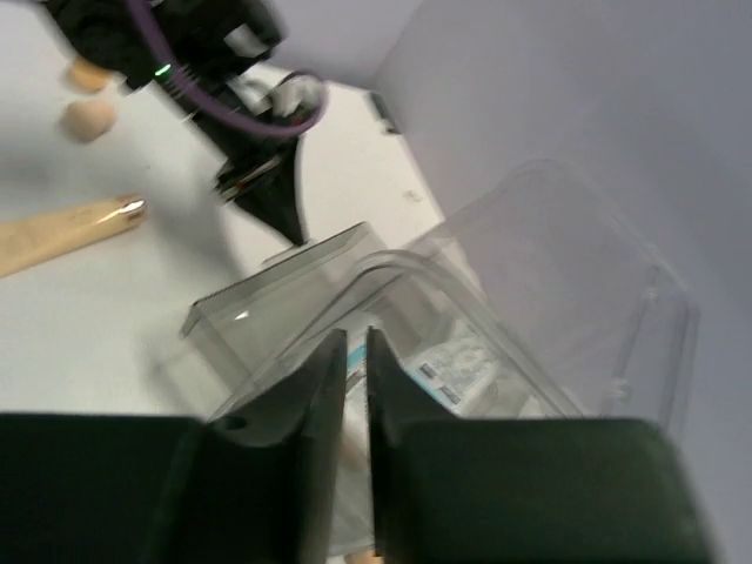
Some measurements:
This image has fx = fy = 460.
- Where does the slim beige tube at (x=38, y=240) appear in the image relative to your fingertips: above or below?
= Above
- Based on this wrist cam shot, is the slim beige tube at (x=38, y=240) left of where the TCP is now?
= Yes
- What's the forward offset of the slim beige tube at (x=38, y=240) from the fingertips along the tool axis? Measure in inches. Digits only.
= 8.5
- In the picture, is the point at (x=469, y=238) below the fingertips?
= No
